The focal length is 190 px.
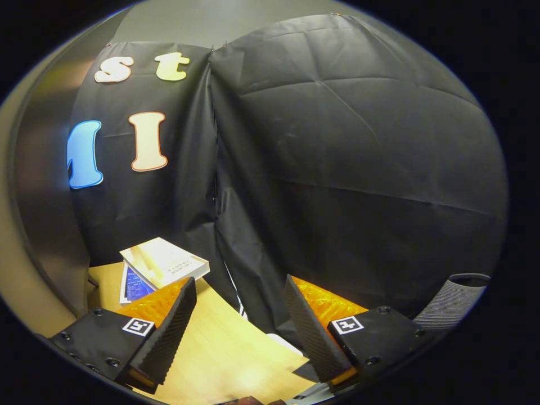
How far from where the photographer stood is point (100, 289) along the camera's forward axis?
0.950ft

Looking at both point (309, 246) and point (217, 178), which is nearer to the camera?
point (309, 246)

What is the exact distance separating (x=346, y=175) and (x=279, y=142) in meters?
0.237

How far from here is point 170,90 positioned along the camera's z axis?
0.583 m

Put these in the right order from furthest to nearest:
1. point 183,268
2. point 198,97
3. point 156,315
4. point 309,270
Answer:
point 198,97, point 309,270, point 183,268, point 156,315

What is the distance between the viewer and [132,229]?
55.1 cm

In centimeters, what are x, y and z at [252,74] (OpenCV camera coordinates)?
(-3.6, -56.4, 52.6)

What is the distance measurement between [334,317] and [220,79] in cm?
96.9

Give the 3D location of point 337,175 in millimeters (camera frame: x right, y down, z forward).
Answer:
(185, -83, 460)

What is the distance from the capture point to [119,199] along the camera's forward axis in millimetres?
499

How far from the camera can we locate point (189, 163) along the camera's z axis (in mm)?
737

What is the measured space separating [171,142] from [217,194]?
13.86 inches

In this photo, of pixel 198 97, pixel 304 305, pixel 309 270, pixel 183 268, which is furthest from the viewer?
pixel 198 97

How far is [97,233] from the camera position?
42.0 cm

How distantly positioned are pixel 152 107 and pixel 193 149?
307 millimetres

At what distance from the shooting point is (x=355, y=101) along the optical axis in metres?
0.380

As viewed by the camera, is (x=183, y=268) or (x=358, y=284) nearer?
(x=183, y=268)

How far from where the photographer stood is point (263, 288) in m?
0.719

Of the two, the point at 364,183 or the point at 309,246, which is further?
the point at 309,246

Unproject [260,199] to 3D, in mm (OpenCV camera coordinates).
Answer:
(-35, -10, 654)

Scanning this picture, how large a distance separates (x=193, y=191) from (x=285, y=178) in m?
0.434

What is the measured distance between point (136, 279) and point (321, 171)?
2.015ft

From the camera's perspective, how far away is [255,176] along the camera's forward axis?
644 millimetres
